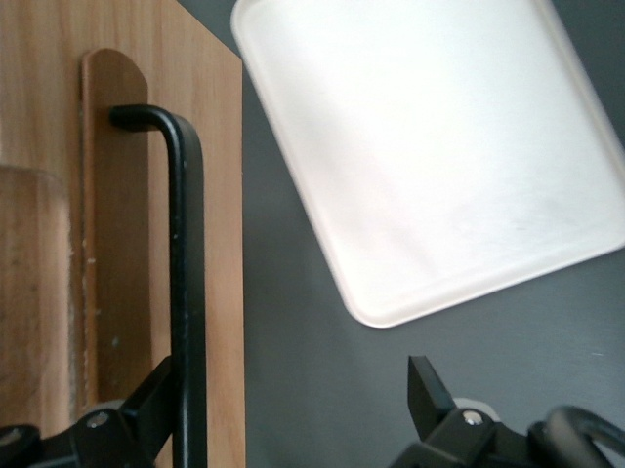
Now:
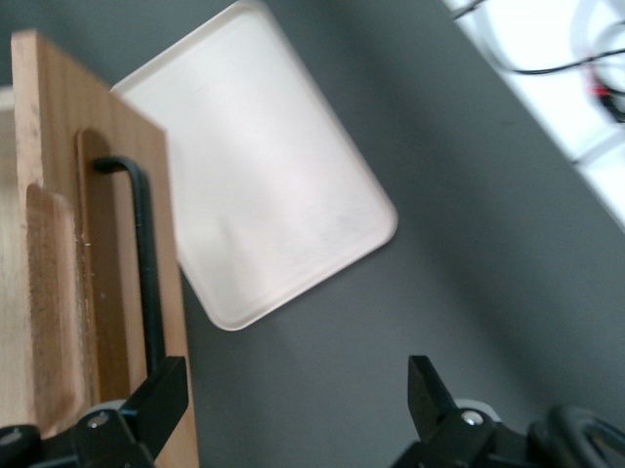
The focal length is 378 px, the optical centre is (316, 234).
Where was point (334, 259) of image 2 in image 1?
[530, 258]
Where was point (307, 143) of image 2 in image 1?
[515, 88]
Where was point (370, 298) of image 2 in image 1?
[576, 320]
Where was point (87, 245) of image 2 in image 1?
moved
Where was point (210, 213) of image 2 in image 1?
[361, 172]
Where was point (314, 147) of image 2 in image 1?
[526, 95]
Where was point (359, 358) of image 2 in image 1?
[545, 394]
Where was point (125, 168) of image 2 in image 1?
moved
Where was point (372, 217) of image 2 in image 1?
[601, 207]
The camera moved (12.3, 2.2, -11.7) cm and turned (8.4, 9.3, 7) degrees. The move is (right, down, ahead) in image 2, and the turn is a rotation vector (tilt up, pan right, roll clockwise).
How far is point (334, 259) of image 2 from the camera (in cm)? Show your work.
In image 1: (530, 258)
Lens distortion: small
With the camera's turn undone = (530, 258) rotated by (-8.4, -9.3, -7) degrees = (462, 289)
Disparity in x = 462 - 334 = 128 px
Pixels from centre = 462 - 316 = 146 px
Depth = (focal length · move right - pixels from centre · move ahead) / disparity = (378 · 12.3 - 146 · (-11.7)) / 128 = (4649.4 - (-1708.2)) / 128 = 6357.6 / 128 = 49.7 cm
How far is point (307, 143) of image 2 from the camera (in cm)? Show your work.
In image 1: (515, 88)
Lens distortion: small
With the camera's turn undone = (515, 88) rotated by (-8.4, -9.3, -7) degrees = (422, 139)
Disparity in x = 422 - 307 = 115 px
Pixels from centre = 422 - 316 = 106 px
Depth = (focal length · move right - pixels from centre · move ahead) / disparity = (378 · 12.3 - 106 · (-11.7)) / 115 = (4649.4 - (-1240.2)) / 115 = 5889.6 / 115 = 51.2 cm
